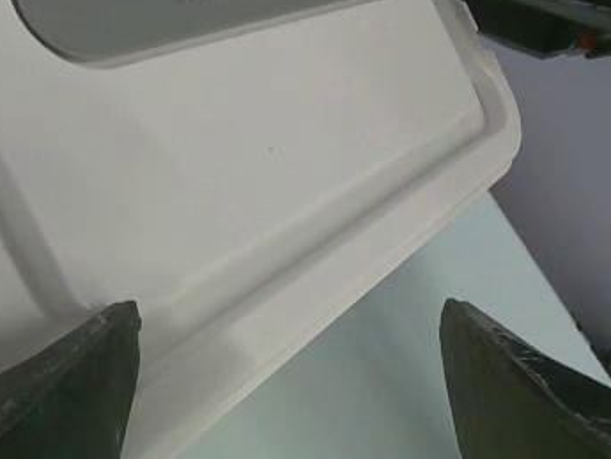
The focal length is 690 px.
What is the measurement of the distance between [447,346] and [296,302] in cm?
6.4

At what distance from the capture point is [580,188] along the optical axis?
639mm

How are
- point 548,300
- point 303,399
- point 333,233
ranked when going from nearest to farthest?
1. point 333,233
2. point 303,399
3. point 548,300

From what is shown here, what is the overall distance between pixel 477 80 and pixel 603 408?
249mm

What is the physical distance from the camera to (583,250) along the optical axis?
2.236ft

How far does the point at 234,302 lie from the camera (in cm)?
18.1

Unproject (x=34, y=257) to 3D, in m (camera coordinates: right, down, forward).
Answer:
(-0.056, 0.006, 0.143)

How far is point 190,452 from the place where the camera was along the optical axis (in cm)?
32.9

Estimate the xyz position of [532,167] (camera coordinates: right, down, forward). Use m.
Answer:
(0.211, -0.058, 0.645)

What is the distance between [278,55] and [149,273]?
89 mm

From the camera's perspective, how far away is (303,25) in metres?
0.23

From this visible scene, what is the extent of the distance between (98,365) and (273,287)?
81 mm

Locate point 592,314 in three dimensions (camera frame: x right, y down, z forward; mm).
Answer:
(299, 88, 730)

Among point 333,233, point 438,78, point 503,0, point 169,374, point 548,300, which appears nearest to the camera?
point 169,374

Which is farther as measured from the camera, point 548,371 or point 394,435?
point 394,435

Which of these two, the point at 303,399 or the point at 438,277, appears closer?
the point at 303,399

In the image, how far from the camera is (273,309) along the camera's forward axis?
186 millimetres

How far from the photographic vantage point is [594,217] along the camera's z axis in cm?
65.2

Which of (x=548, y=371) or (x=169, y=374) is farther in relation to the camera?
(x=169, y=374)

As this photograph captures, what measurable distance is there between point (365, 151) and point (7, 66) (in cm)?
12.4

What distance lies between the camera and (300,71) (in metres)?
0.22

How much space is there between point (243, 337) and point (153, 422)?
1.26 inches

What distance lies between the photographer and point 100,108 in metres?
0.16
